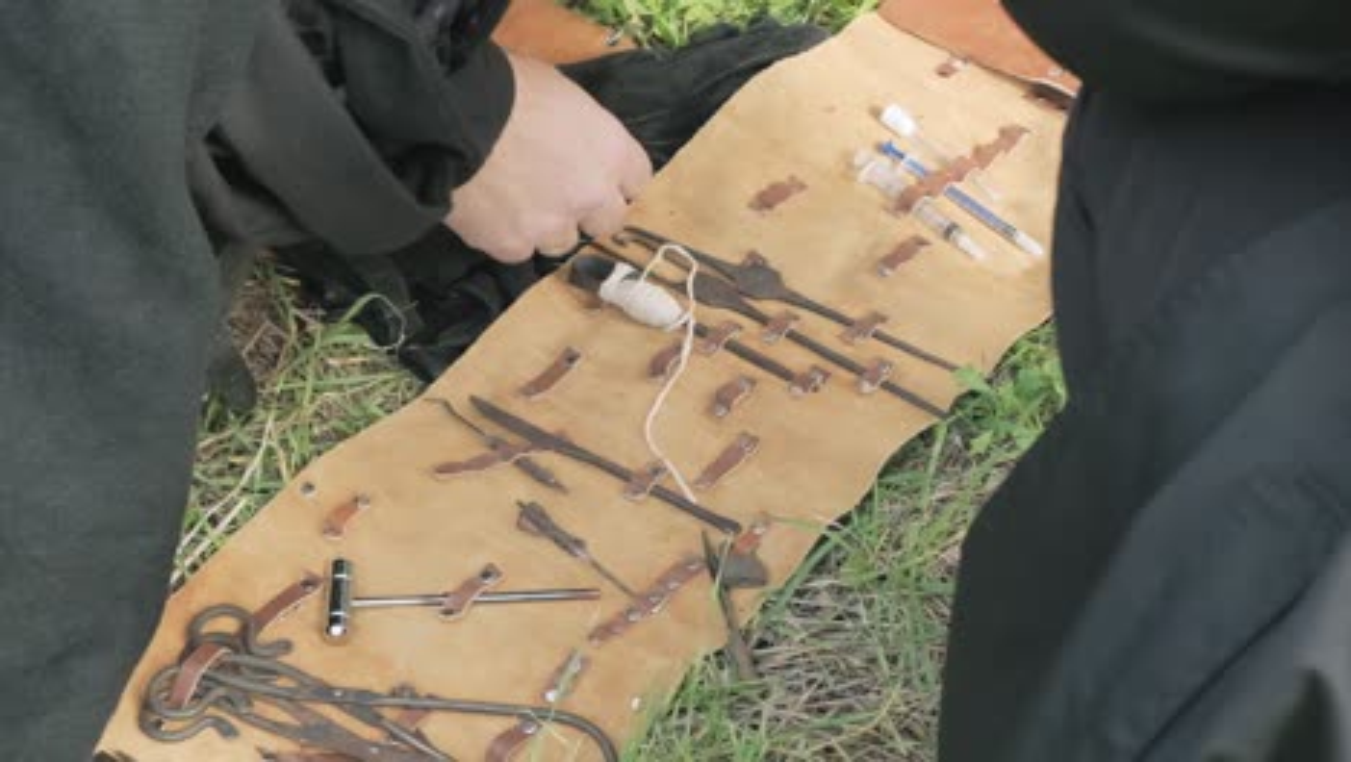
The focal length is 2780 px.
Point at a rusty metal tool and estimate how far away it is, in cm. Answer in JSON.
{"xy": [754, 313], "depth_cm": 142.2}
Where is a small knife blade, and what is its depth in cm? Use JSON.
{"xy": [596, 463], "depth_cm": 135.4}
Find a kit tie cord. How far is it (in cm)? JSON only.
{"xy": [659, 318], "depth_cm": 141.1}
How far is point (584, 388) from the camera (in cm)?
139.2
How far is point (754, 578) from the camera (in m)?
1.310
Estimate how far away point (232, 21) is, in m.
1.090
